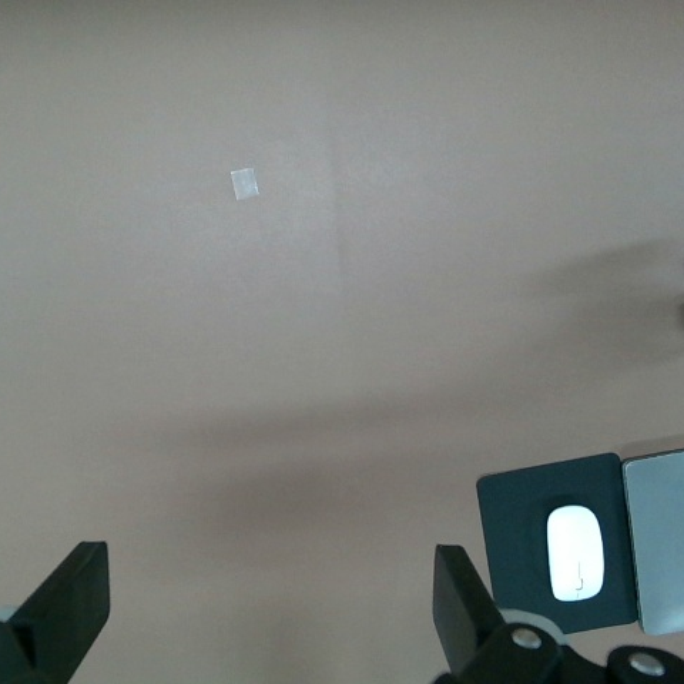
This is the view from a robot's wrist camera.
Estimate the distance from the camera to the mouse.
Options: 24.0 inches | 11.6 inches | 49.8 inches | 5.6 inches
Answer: 24.0 inches
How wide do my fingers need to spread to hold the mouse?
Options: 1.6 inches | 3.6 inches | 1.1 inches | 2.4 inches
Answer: 2.4 inches
